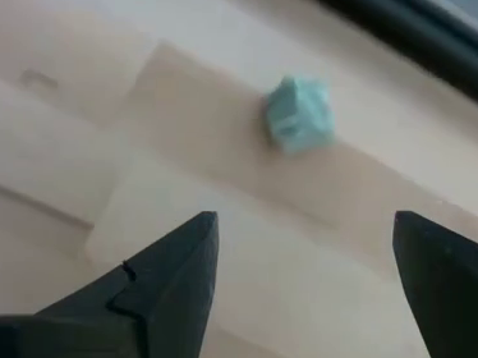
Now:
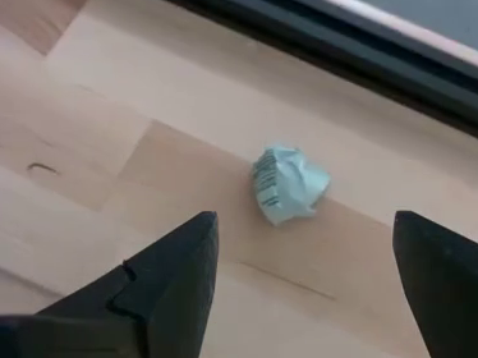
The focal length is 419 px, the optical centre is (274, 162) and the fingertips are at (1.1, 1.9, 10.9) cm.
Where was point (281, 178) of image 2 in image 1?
[303, 108]
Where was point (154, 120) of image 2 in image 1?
[162, 40]
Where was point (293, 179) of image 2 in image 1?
[316, 110]
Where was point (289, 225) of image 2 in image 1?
[300, 154]
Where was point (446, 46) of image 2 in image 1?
[438, 0]
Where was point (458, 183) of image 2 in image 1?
[435, 126]
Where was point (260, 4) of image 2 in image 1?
out of view
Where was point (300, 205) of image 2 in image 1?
[320, 136]
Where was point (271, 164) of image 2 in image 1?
[292, 94]
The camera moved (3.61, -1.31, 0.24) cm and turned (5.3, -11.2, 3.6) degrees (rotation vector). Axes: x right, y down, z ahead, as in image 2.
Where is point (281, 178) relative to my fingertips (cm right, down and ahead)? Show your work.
Match in image 1: (303, 108)
Lens distortion: small
With the camera's turn undone = (303, 108) rotated by (-5.3, 11.2, -3.6) degrees = (385, 142)
Shift in x = 385 - 281 = 104 px
Pixels from centre = 385 - 274 = 111 px
Depth = (focal length * move right - pixels from centre * move ahead) / shift = (419 * 3.61 - 111 * 0.24) / 104 = (1512.59 - 26.64) / 104 = 1485.95 / 104 = 14.3 cm
Right of the camera = (x - centre x) * depth / focal length = (281 - 274) * 14.3 / 419 = 0.2 cm
Down from the camera = (y - centre y) * depth / focal length = (178 - 162) * 14.3 / 419 = 0.5 cm
From the fingertips = (right, down, depth) - fingertips = (0.2, 0.5, 14.3) - (1.1, 1.9, 10.9) = (-0.9, -1.4, 3.4) cm
Between the fingers? no
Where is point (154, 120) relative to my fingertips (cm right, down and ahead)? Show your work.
Match in image 1: (162, 40)
Lens distortion: small
With the camera's turn undone = (162, 40) rotated by (-5.3, 11.2, -3.6) degrees = (242, 89)
Shift in x = 242 - 154 = 88 px
Pixels from centre = 242 - 274 = -32 px
Depth = (focal length * move right - pixels from centre * move ahead) / shift = (419 * 3.61 - (-32) * 0.24) / 88 = (1512.59 - (-7.68)) / 88 = 1520.27 / 88 = 17.3 cm
Right of the camera = (x - centre x) * depth / focal length = (154 - 274) * 17.3 / 419 = -5.0 cm
Down from the camera = (y - centre y) * depth / focal length = (120 - 162) * 17.3 / 419 = -1.7 cm
From the fingertips = (right, down, depth) - fingertips = (-5.0, -1.7, 17.3) - (1.1, 1.9, 10.9) = (-6.1, -3.6, 6.4) cm
Between the fingers? no
